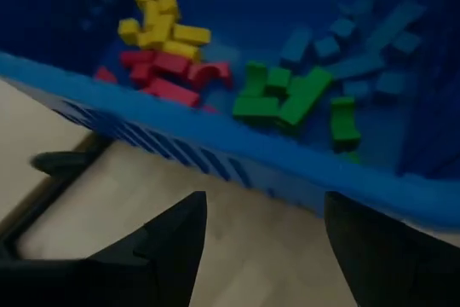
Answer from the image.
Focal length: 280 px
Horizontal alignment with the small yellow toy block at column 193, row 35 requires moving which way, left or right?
left
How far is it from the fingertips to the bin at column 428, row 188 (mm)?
85
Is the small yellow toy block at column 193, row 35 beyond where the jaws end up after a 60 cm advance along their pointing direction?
No
